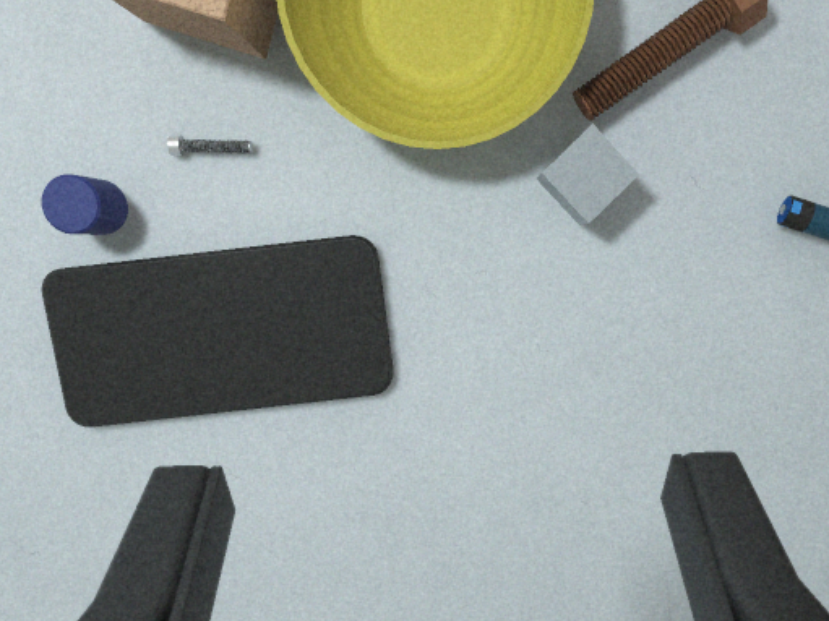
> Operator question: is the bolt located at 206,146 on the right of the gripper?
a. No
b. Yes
a
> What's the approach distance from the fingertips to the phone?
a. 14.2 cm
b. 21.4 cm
b
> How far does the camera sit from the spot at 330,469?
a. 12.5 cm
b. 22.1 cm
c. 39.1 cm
c
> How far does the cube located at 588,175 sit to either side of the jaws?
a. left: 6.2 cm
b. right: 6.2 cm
b
